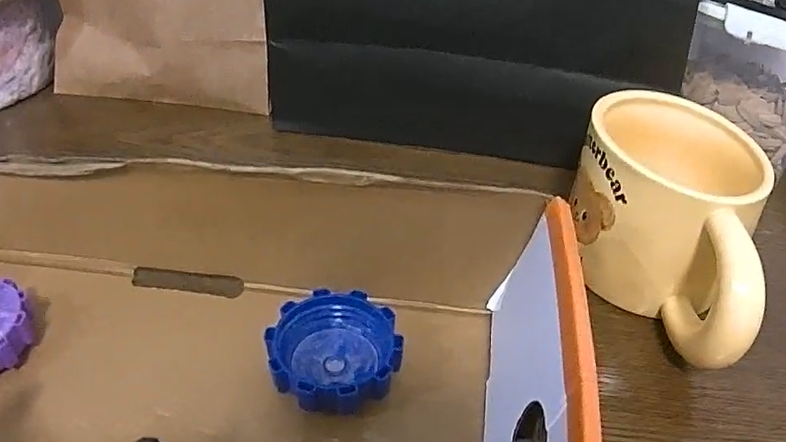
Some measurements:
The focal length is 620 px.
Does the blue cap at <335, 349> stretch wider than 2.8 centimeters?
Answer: yes
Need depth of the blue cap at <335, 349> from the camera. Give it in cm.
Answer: approximately 24.6 centimeters
